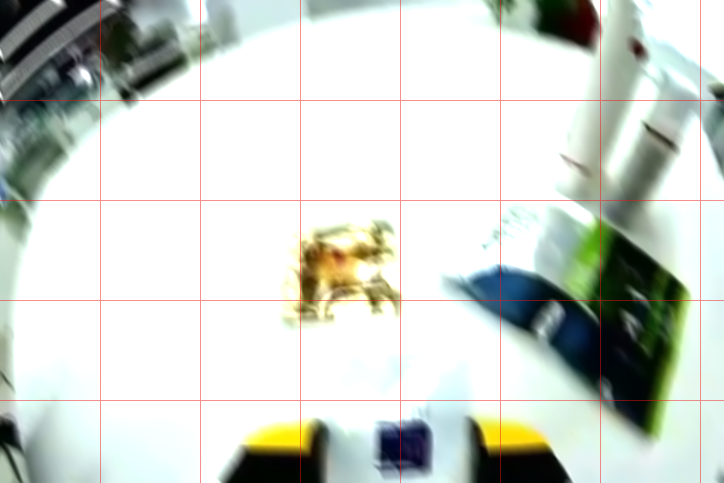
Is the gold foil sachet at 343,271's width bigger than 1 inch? yes
